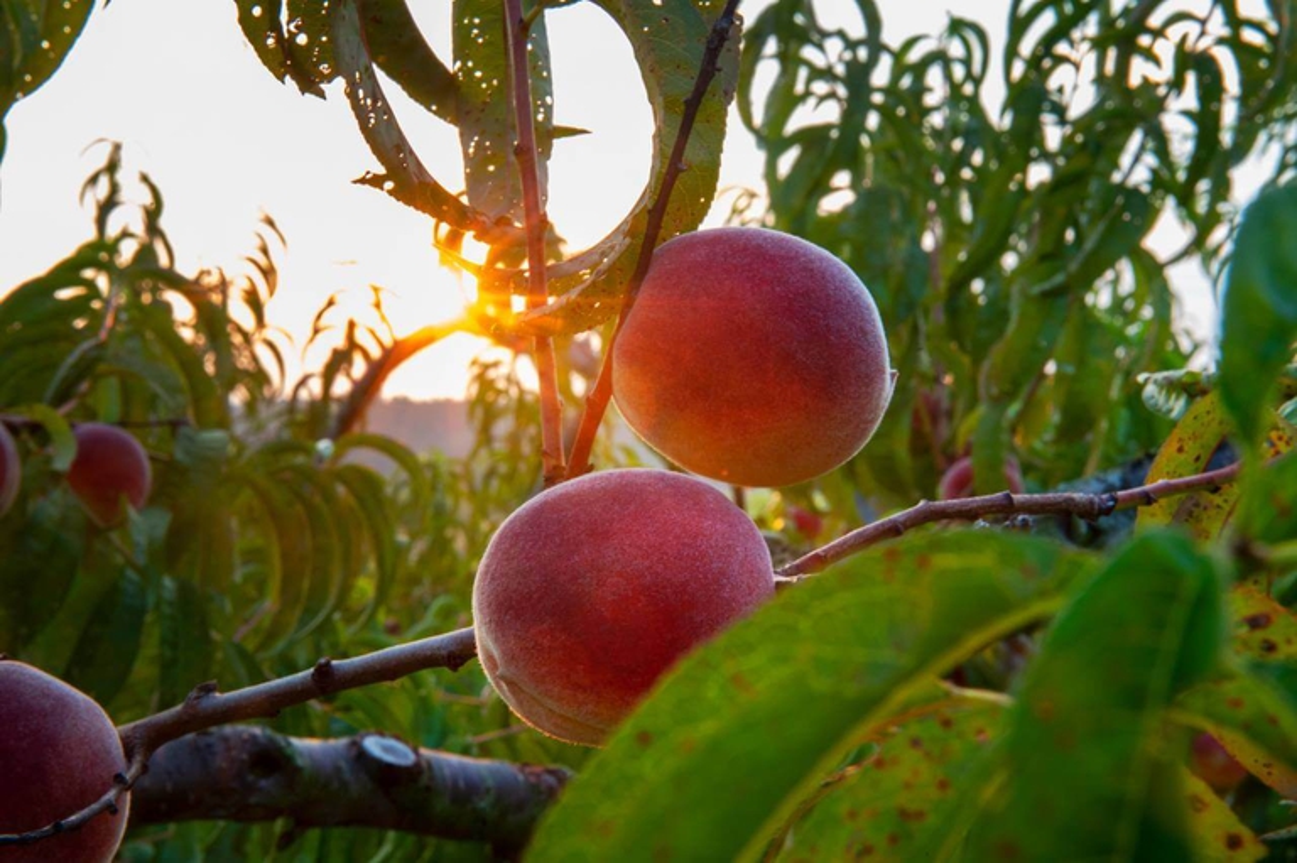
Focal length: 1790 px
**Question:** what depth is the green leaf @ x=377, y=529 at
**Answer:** 95.3 centimetres

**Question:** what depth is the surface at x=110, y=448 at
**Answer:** 94.5 centimetres

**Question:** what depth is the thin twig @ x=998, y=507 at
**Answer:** 42.2 centimetres

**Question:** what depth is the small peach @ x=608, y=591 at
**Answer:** 40.4 centimetres

